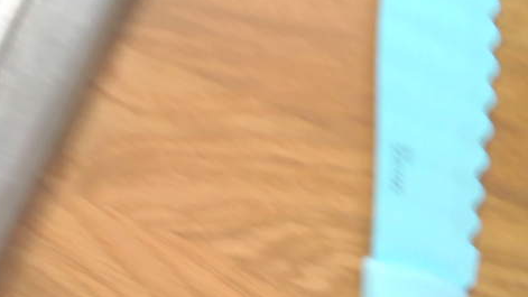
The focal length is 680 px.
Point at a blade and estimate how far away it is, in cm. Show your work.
Pixel: (434, 96)
Edges: (378, 49), (492, 53)
Span in the image = √((492 - 378)² + (53 - 49)²) = 114 px
Real span ≈ 3.5 cm
Depth = focal length × real span / span in the image = 680 × 3.5 / 114 = 20.9 cm
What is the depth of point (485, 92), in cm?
20.7
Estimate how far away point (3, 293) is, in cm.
20.2
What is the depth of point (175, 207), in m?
0.204
